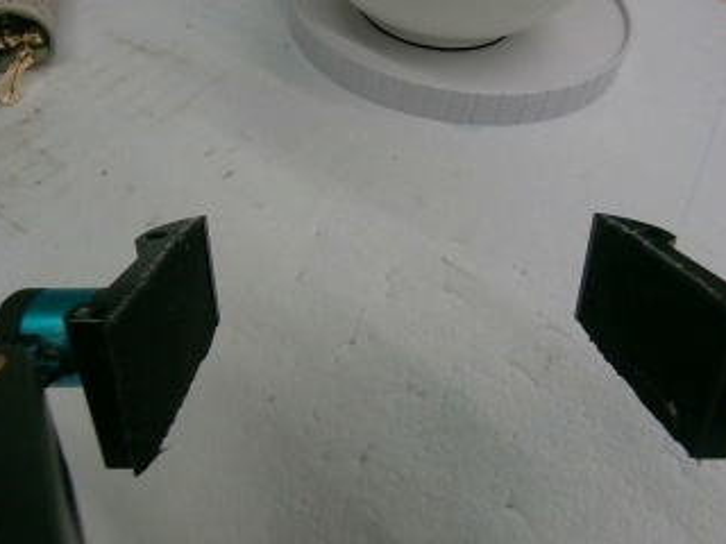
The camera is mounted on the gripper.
Which is closer: the point at (x=10, y=173), the point at (x=230, y=449)? the point at (x=230, y=449)
distance from camera to the point at (x=547, y=352)? Roughly is fine. about 15 cm
Any idea how far the point at (x=627, y=434) is from the point at (x=230, y=449)? Roughly is fine. about 10 cm
Which has the larger depth value, the point at (x=627, y=434) or the point at (x=275, y=30)? the point at (x=275, y=30)
Distance from the point at (x=207, y=452) to the point at (x=10, y=173)? Roughly is fine. about 13 cm
So which is further, the point at (x=207, y=452) or the point at (x=139, y=268)? the point at (x=207, y=452)
